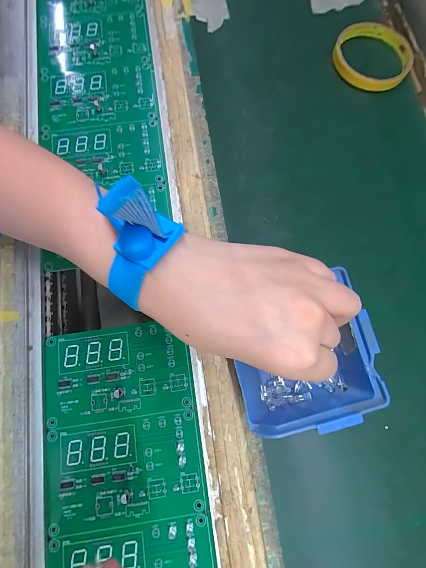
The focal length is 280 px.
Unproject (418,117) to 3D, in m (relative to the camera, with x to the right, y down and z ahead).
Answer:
(0.215, -0.174, 0.301)

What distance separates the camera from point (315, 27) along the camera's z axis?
32.7 cm

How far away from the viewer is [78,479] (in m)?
0.22

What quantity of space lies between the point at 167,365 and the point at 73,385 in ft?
0.27

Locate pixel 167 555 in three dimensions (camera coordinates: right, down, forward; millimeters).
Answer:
(-35, 208, 209)

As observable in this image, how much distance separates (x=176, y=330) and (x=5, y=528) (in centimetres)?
21.3

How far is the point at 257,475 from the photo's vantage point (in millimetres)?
213

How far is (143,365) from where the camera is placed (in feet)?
0.80

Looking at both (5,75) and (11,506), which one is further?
(5,75)

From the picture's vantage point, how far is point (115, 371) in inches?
9.48

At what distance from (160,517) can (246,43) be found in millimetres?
459

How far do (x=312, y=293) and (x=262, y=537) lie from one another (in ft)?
0.63

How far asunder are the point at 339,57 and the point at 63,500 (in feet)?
1.59

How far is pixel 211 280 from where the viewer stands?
14.2 cm

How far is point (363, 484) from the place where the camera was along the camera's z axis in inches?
8.48

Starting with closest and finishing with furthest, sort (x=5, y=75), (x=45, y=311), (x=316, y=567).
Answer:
(x=316, y=567)
(x=45, y=311)
(x=5, y=75)

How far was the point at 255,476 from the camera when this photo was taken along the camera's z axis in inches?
8.40

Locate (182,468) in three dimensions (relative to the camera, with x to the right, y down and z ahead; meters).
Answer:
(-0.025, 0.150, 0.223)

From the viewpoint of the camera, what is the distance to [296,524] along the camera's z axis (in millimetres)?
205

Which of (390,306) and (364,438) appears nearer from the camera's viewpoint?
(364,438)

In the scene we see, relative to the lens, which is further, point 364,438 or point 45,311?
point 45,311

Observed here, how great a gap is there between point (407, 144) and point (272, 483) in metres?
0.35

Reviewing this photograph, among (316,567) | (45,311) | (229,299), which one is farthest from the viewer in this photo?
(45,311)
